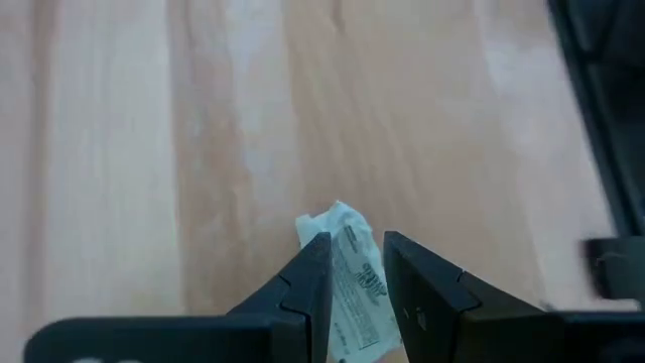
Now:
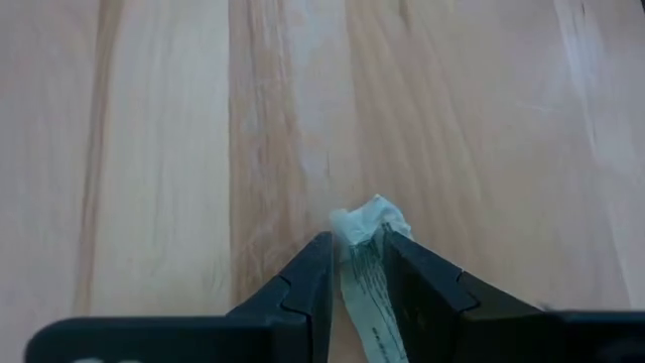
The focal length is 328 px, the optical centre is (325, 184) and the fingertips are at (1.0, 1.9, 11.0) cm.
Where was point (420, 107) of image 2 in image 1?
[354, 107]
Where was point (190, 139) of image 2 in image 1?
[135, 144]
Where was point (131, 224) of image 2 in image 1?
[79, 227]
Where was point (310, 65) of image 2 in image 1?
[250, 69]
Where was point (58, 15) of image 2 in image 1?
out of view
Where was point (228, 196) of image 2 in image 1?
[175, 198]
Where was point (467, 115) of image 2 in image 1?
[396, 113]
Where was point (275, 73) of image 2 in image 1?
[216, 78]
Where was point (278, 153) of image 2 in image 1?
[222, 155]
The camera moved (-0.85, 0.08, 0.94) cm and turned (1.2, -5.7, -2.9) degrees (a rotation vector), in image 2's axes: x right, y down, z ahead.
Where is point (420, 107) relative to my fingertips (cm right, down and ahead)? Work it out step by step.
Match in image 1: (354, 107)
Lens distortion: small
With the camera's turn undone = (354, 107) rotated by (-1.2, 5.7, 2.9) degrees = (391, 116)
Parallax in x = 391 − 420 = -29 px
Pixels from centre = 391 − 325 = 66 px
Depth = (focal length × move right − pixels from centre × move ahead) ÷ parallax = (328 × (-0.85) − 66 × 0.94) ÷ (-29) = (-278.8 − 62.04) ÷ (-29) = -340.84 ÷ (-29) = 11.8 cm
Right of the camera = (x − centre x) × depth ÷ focal length = (420 − 325) × 11.8 ÷ 328 = 3.4 cm
Down from the camera = (y − centre y) × depth ÷ focal length = (107 − 184) × 11.8 ÷ 328 = -2.8 cm
From the fingertips = (right, down, depth) − fingertips = (3.4, -2.8, 11.8) − (1.0, 1.9, 11.0) = (2.4, -4.7, 0.8) cm
Would closing now pinch that exact spot? no
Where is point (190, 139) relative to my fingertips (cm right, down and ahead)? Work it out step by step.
Match in image 1: (135, 144)
Lens distortion: small, but there's too little parallax to triangulate reliably
Depth ≈ 10.6 cm
Right of the camera = (x − centre x) × depth ÷ focal length = (190 − 325) × 10.6 ÷ 328 = -4.4 cm
Down from the camera = (y − centre y) × depth ÷ focal length = (139 − 184) × 10.6 ÷ 328 = -1.5 cm
From the fingertips = (right, down, depth) − fingertips = (-4.4, -1.5, 10.6) − (1.0, 1.9, 11.0) = (-5.4, -3.4, -0.4) cm
Would closing now pinch that exact spot? no
